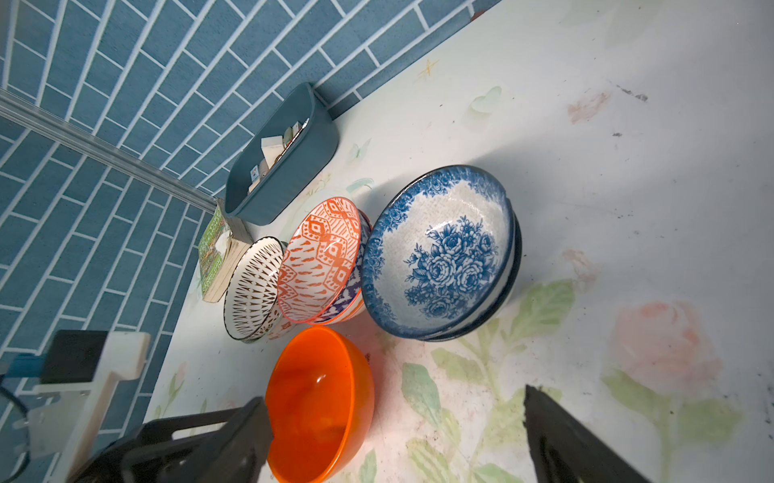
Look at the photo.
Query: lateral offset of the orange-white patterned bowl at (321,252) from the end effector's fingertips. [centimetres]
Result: Something like 8.2 cm left.
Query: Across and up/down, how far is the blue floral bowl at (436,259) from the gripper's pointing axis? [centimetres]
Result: Aligning the claw with the blue floral bowl at (436,259) in the tool frame takes 3.8 cm right and 2.3 cm down.
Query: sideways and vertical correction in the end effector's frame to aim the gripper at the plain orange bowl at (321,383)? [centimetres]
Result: Move the gripper 7.3 cm left and 15.0 cm down.
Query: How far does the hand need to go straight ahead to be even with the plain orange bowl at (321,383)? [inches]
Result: Around 5.1 in to go.
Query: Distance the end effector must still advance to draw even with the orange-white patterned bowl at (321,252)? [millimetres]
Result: Still 215 mm.
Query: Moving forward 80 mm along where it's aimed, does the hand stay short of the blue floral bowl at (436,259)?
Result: yes
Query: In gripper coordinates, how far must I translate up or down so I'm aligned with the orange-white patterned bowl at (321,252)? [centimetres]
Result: The gripper should go 5.4 cm down.
